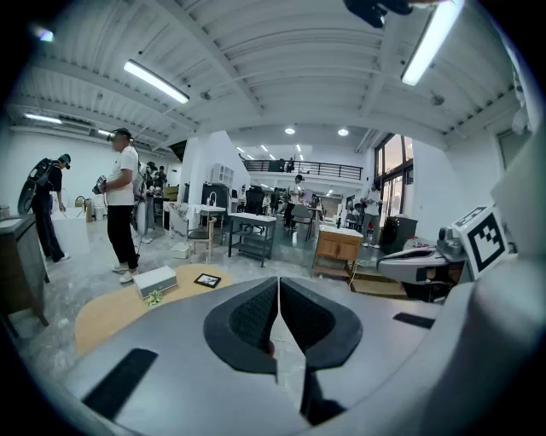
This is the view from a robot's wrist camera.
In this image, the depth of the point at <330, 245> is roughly 1.67 m.
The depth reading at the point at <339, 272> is 1.81 m.
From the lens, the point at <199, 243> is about 2.51 m away.
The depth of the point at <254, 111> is 2.14 m.
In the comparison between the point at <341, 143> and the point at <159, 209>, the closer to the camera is the point at <159, 209>.
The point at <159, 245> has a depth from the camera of 1.93 m.
